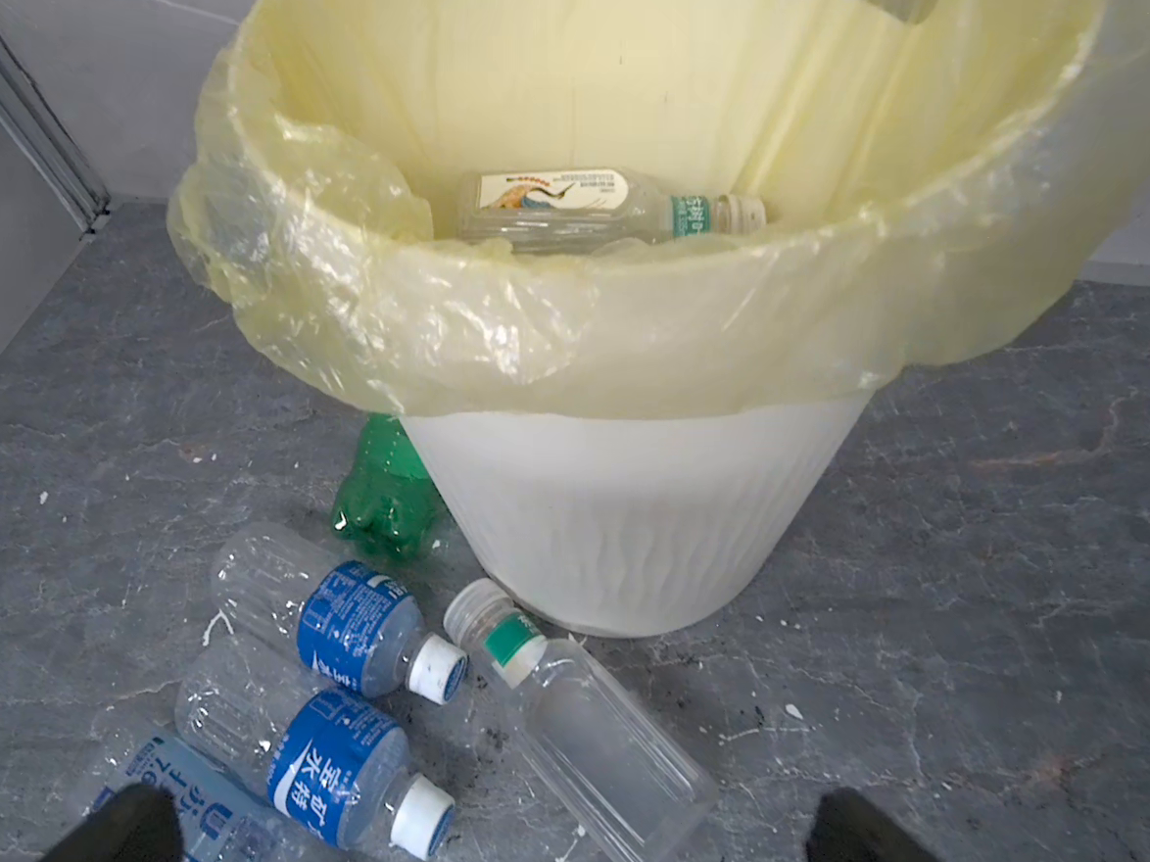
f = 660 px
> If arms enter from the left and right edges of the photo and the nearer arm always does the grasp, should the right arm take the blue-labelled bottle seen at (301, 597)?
No
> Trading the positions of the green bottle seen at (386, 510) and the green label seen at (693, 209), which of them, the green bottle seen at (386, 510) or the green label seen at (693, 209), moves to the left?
The green label
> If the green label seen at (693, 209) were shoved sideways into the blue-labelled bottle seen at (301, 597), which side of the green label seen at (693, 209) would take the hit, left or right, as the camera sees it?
Left
